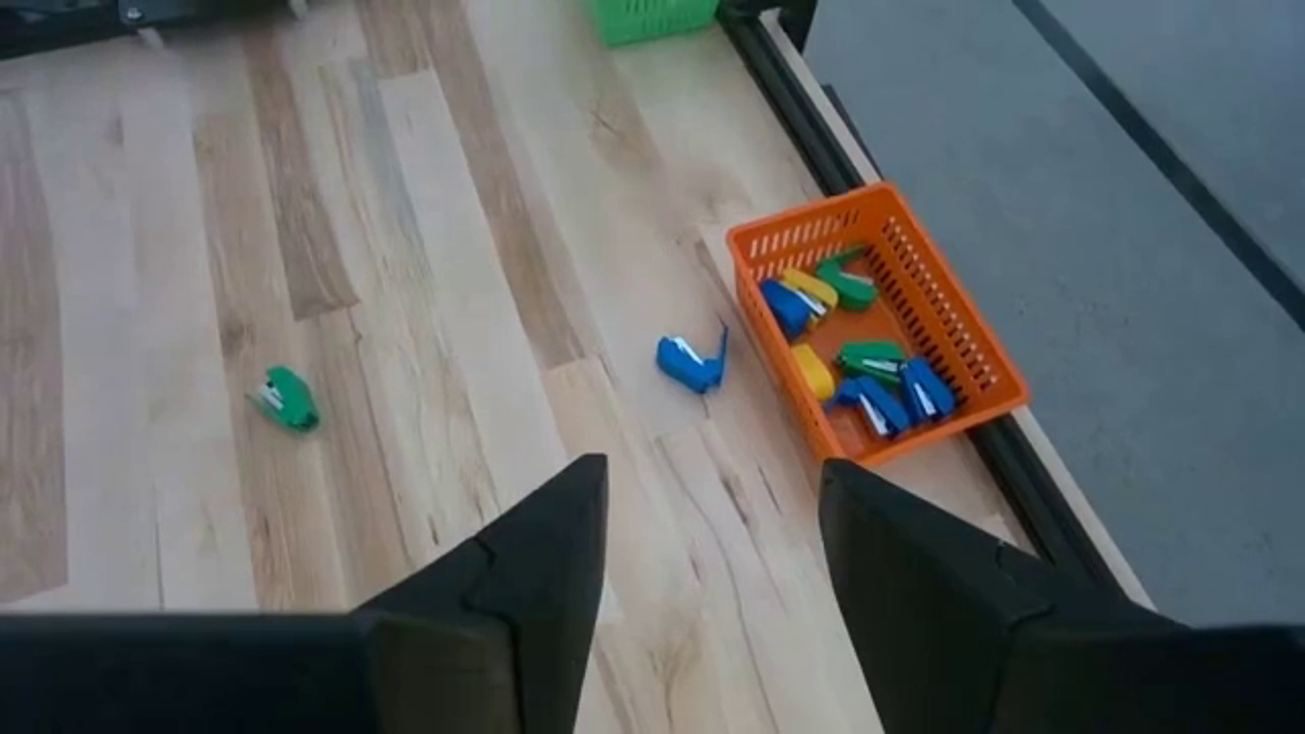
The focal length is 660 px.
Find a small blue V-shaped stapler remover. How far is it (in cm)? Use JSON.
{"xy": [700, 374], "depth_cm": 38.7}
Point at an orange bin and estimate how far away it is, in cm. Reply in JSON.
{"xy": [922, 315], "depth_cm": 39.9}
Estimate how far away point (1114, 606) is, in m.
0.061
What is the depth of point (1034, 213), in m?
1.554
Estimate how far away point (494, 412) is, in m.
0.388
